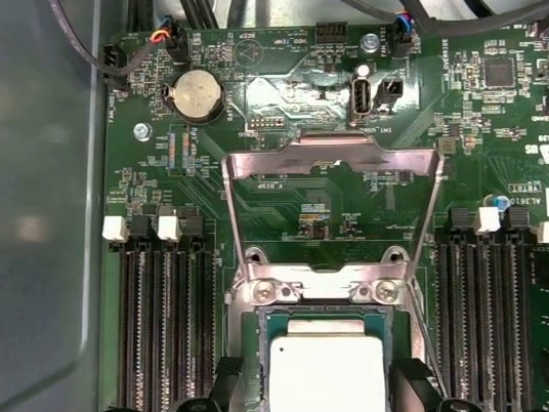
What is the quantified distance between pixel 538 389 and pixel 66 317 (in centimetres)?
17.3

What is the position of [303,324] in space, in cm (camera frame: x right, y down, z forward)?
(1.1, 4.5, 15.3)

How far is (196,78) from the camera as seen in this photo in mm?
164

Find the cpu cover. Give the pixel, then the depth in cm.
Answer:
(269,159), 16.3 cm

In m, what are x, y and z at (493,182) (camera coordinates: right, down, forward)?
(0.087, -0.009, 0.157)

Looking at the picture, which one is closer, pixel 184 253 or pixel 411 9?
pixel 411 9

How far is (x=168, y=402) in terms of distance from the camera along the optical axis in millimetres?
160

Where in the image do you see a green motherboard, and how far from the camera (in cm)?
(494, 112), 15.9 cm

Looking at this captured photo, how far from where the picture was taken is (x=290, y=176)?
164 mm

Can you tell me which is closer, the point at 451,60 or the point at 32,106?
the point at 32,106

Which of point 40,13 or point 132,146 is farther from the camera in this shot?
point 132,146

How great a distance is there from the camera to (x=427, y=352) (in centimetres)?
15.3

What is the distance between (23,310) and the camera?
126mm

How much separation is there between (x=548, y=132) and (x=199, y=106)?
140 mm

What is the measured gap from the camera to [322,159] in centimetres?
16.2

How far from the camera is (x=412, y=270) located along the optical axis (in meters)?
0.155

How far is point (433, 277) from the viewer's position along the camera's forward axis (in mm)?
155

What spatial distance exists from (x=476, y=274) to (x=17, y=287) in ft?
0.516

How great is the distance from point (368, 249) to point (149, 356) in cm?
9.6
